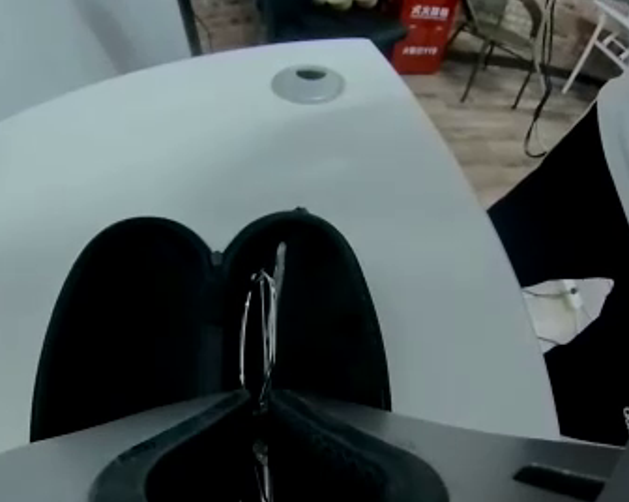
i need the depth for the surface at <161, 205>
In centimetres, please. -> Around 18.9 cm.
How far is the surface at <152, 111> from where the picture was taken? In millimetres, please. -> 229 mm or so.
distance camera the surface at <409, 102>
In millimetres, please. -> 258 mm, roughly.
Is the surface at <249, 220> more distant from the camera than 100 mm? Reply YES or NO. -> YES
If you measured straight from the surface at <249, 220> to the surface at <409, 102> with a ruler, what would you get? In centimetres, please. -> approx 19.6 cm
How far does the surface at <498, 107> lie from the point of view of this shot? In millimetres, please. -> About 1436 mm from the camera.
